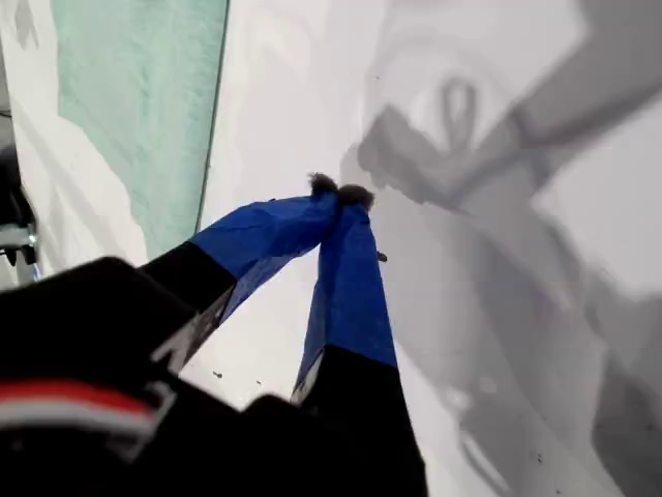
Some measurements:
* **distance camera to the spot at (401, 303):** 19.4cm.
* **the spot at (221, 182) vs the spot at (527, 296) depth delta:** 11.5cm.
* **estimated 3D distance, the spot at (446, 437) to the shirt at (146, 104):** 23.7cm.
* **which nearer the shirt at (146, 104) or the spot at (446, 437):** The spot at (446, 437).
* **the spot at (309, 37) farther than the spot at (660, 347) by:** 6.2cm.
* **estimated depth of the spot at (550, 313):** 15.1cm.
